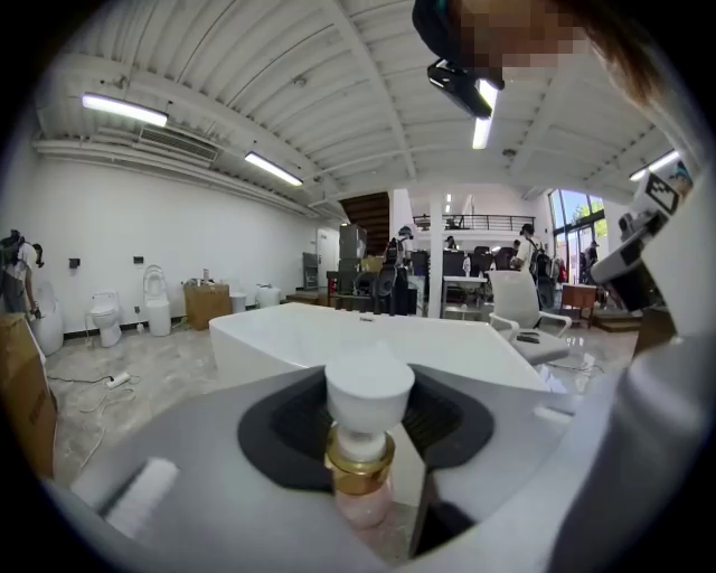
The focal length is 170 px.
**Question:** Of the spot at pixel (396, 178) and the spot at pixel (317, 153), which lies nearer to the camera?
**Answer:** spot at pixel (317, 153)

**Question:** For my depth test, please say which of the spot at pixel (341, 159) and the spot at pixel (272, 205) is the farther object.
**Answer:** spot at pixel (272, 205)

**Question:** What distance separates the spot at pixel (402, 218) from the camera (feet)? A rough figure will do.
**Answer:** 13

**Question:** Could you estimate how far the spot at pixel (383, 199) is from the camera (feet)? A rough figure will do.
**Answer:** 12

**Question:** Say the depth of the spot at pixel (420, 311). Answer in feet. A rough figure will do.
**Answer:** 9

**Question:** Find the distance between the spot at pixel (272, 205) and the spot at pixel (317, 153). Answer in feet. A rough figure will do.
**Answer:** 6

**Question:** Straight-line distance, the spot at pixel (402, 218) to the spot at pixel (396, 178) (feet)? A rough figure will do.
**Answer:** 4

